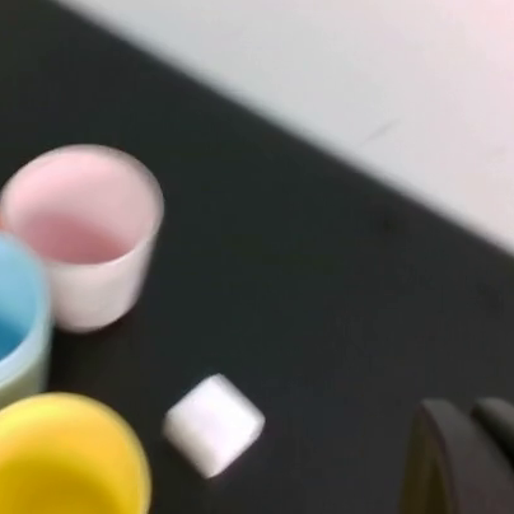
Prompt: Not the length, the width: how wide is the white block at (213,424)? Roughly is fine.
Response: 4 centimetres

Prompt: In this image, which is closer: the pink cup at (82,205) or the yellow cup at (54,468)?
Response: the yellow cup

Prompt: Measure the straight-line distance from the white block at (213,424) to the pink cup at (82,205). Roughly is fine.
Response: 15 centimetres

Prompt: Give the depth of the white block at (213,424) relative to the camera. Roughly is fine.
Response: 40 centimetres

